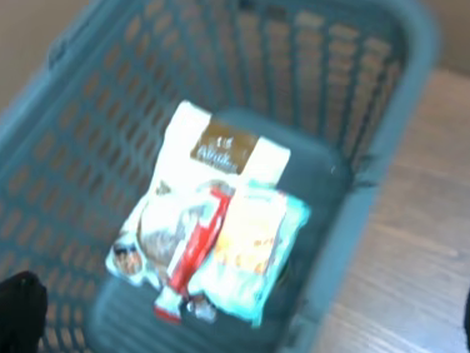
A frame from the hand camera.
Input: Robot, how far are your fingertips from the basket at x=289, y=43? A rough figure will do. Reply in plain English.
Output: 14 inches from the fingertips.
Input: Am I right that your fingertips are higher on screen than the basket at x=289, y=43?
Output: No.
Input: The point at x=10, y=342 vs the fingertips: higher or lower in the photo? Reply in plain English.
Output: In the photo, the point at x=10, y=342 appears lower than the fingertips.
